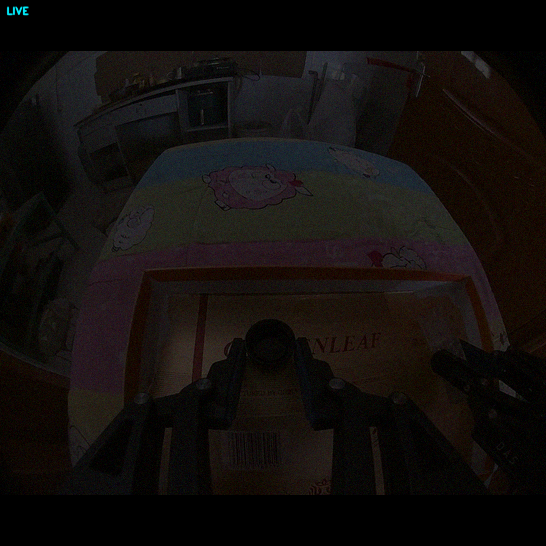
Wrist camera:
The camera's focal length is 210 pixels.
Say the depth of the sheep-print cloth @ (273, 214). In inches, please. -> Approx. 8.1 inches
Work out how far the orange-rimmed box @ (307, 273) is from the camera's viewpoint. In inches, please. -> Approx. 5.4 inches
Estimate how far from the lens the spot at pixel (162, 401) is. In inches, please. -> Approx. 2.8 inches
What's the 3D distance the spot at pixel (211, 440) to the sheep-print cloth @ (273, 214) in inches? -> Approx. 8.0 inches
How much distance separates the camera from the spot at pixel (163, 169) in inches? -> Approx. 10.1 inches
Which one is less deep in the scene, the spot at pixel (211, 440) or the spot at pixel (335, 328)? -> The spot at pixel (211, 440)
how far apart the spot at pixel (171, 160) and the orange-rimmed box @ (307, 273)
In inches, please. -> Approx. 12.2 inches
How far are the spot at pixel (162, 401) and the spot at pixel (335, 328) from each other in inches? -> Approx. 4.7 inches
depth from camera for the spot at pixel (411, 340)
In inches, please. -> Approx. 5.6 inches
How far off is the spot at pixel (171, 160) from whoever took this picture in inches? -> Approx. 10.7 inches
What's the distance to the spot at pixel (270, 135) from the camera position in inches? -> Approx. 45.9 inches
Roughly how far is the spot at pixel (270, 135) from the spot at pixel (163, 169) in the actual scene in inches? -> Approx. 50.2 inches
